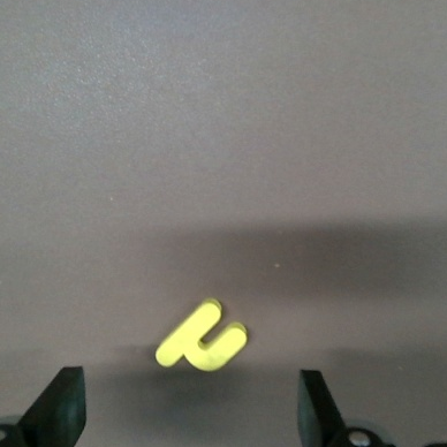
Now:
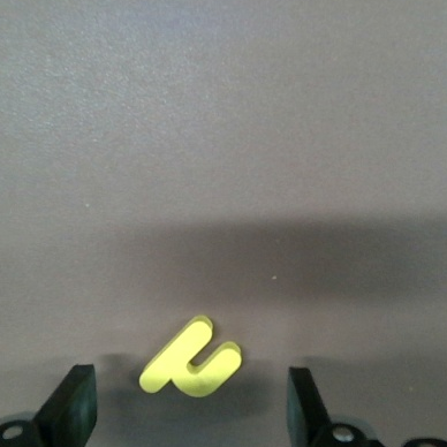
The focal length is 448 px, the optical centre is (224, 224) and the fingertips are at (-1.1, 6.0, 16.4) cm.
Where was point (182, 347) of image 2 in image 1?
[194, 326]
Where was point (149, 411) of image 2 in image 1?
[162, 384]
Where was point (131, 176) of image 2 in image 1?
[151, 173]
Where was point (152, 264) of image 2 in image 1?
[168, 252]
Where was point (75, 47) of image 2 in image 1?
[102, 59]
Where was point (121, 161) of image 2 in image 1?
[142, 160]
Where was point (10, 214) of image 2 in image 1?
[44, 206]
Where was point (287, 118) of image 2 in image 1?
[290, 122]
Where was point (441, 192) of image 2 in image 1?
[431, 192]
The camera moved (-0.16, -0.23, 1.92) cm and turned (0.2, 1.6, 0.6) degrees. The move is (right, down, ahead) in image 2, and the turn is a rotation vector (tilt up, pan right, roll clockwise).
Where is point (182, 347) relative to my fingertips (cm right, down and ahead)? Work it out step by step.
Same point in image 1: (194, 326)
Lens distortion: small
With the camera's turn undone = (194, 326) rotated by (-0.2, -1.6, -0.6) degrees = (182, 328)
Disparity in y = 328 - 347 = -19 px
Pixels from centre = 328 - 224 = 104 px
Depth = (focal length * move down - pixels from centre * move ahead) / disparity = (448 * (-0.23) - 104 * 1.92) / (-19) = (-103.04 - 199.68) / (-19) = -302.72 / (-19) = 15.9 cm
Right of the camera = (x - centre x) * depth / focal length = (182 - 224) * 15.9 / 448 = -1.5 cm
Down from the camera = (y - centre y) * depth / focal length = (347 - 224) * 15.9 / 448 = 4.4 cm
From the fingertips = (right, down, depth) - fingertips = (-1.5, 4.4, 15.9) - (-1.1, 6.0, 16.4) = (-0.4, -1.6, -0.5) cm
Between the fingers? maybe
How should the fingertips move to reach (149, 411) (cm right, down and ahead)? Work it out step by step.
Same point in image 1: (162, 384)
Lens distortion: small
With the camera's turn undone = (162, 384) rotated by (-0.2, -1.6, -0.6) degrees = (151, 387)
Disparity in y = 387 - 411 = -24 px
Pixels from centre = 387 - 224 = 163 px
Depth = (focal length * move down - pixels from centre * move ahead) / disparity = (448 * (-0.23) - 163 * 1.92) / (-24) = (-103.04 - 312.96) / (-24) = -416 / (-24) = 17.3 cm
Right of the camera = (x - centre x) * depth / focal length = (149 - 224) * 17.3 / 448 = -2.9 cm
Down from the camera = (y - centre y) * depth / focal length = (411 - 224) * 17.3 / 448 = 7.2 cm
From the fingertips = (right, down, depth) - fingertips = (-2.9, 7.2, 17.3) - (-1.1, 6.0, 16.4) = (-1.8, 1.2, 0.9) cm
Between the fingers? maybe
